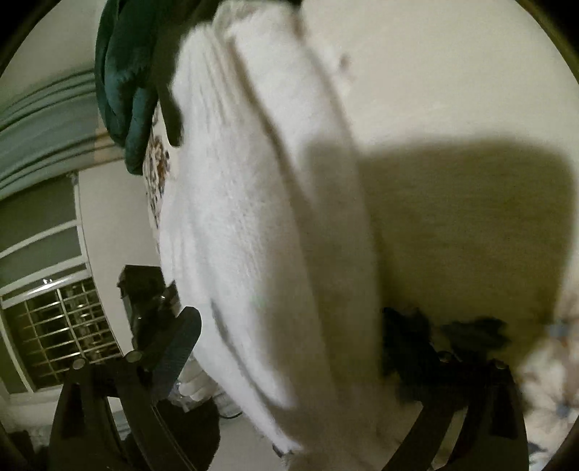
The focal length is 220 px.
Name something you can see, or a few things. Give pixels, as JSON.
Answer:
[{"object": "barred window", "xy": [62, 326]}, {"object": "dark green cloth", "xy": [123, 83]}]

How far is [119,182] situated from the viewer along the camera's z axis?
3.477 ft

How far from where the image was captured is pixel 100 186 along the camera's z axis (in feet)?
3.25

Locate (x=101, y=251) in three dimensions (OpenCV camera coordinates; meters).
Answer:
(-1.106, 0.034, 0.996)

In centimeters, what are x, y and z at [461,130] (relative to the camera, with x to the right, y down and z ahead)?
(5.2, -3.4, 4.4)

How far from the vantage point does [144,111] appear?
1.544 ft

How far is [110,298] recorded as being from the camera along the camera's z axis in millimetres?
1006

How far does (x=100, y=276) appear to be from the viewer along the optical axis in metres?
0.99

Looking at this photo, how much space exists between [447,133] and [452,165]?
1.0 centimetres

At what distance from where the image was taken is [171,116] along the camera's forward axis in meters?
0.19

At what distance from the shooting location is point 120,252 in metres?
1.06

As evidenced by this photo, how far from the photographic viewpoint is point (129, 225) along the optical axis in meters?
1.09
